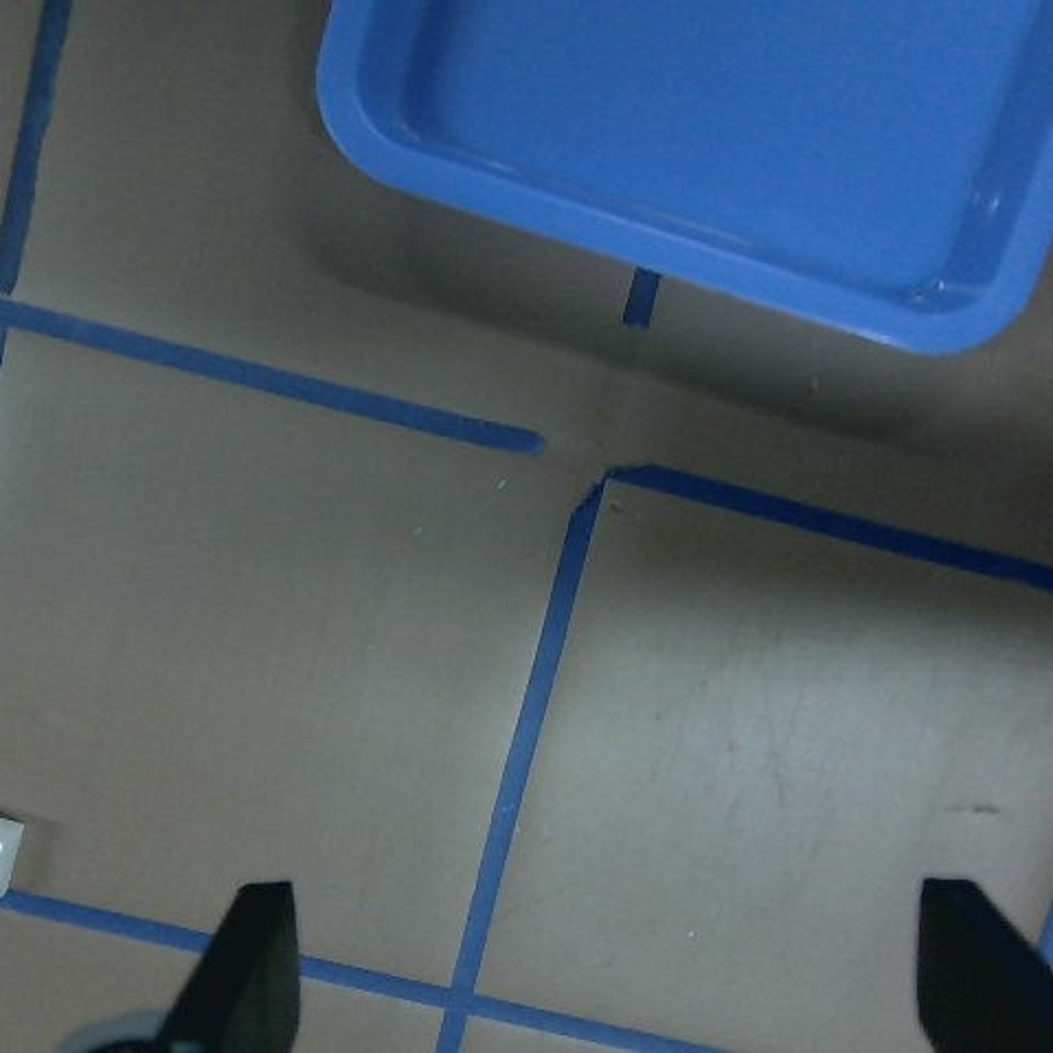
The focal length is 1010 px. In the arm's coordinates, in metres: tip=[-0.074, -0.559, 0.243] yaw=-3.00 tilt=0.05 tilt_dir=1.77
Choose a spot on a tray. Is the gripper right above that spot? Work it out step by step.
Tray: at (856, 165)
Spot straight below the gripper: (561, 579)
Error right in the image ≈ 0.115 m
Error up in the image ≈ 0.158 m
Image right, in the arm's axes = (cos(yaw), sin(yaw)) = (cos(-3.00), sin(-3.00)) = (-0.990, -0.141)
Image up, in the arm's axes = (-sin(yaw), cos(yaw)) = (0.141, -0.990)
Move = error right × image right + error up × image up = 0.115 × (-0.990, -0.141) + 0.158 × (0.141, -0.990) = (-0.092, -0.173) m
Target = tip + move = (-0.074, -0.559) + (-0.092, -0.173) = (-0.166, -0.732) m
Length of the move = √((-0.092)² + (-0.173)²) = 0.196 m
Lined up (within 0.02 m)? 0.196 ≥ 0.02, so no
